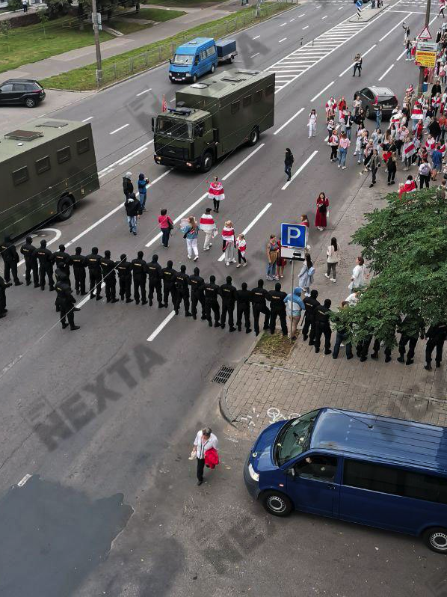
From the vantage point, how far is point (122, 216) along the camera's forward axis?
22.5 m

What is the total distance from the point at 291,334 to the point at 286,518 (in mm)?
5567

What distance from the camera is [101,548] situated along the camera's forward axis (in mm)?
10729

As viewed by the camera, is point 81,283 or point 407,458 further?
point 81,283

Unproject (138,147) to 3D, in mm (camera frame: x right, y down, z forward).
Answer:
(-3572, -6347, 29025)

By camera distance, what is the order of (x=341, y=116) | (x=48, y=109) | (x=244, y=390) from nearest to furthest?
(x=244, y=390), (x=341, y=116), (x=48, y=109)

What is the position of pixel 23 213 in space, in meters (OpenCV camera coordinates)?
(-5.72, -2.44, 19.92)

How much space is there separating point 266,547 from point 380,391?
4501 millimetres

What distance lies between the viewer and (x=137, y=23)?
5466 centimetres

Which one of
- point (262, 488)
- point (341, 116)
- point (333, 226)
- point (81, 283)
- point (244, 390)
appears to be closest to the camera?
point (262, 488)

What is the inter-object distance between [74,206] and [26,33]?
34573 millimetres

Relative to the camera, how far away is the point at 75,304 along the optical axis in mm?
16885

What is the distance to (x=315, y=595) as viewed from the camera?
9962 millimetres

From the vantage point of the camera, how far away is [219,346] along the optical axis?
52.2 feet

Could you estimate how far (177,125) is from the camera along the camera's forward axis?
2480 cm

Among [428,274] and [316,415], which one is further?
[316,415]

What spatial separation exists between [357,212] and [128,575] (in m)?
15.3

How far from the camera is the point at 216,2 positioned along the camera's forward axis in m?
64.6

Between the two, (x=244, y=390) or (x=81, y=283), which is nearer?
(x=244, y=390)

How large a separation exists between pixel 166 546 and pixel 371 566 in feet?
9.95

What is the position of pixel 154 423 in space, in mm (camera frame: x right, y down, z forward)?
(-1304, 2353, 13396)

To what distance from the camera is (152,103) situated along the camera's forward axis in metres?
35.4

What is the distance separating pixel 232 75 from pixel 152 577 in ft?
74.3
